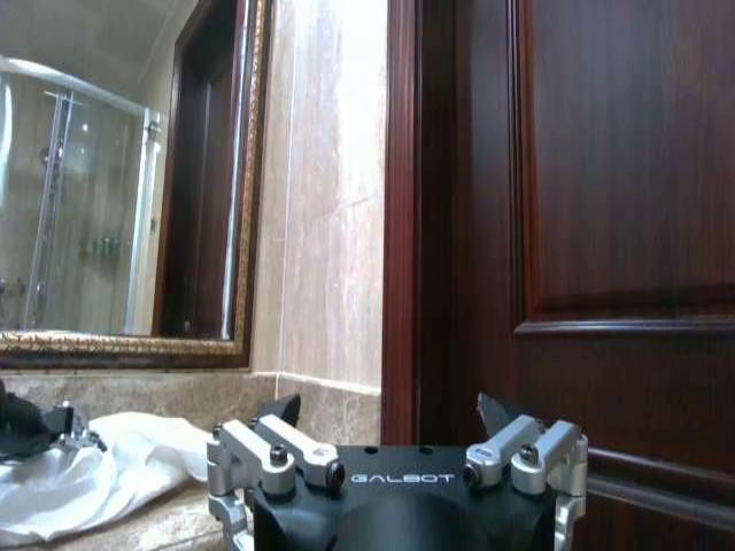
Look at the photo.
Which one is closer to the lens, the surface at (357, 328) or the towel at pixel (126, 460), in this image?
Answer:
towel at pixel (126, 460)
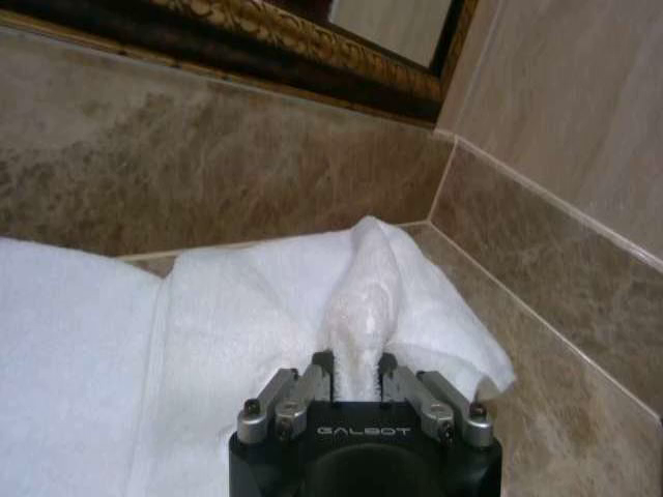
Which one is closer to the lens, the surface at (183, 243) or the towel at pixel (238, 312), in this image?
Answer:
towel at pixel (238, 312)
